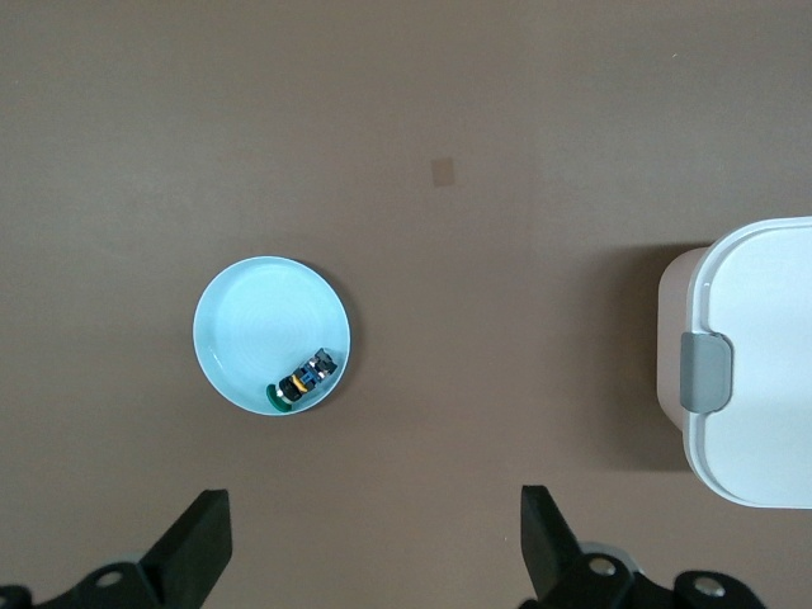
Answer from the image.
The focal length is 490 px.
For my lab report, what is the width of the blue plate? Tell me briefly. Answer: Roughly 187 mm.
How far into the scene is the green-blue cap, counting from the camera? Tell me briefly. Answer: Roughly 541 mm.
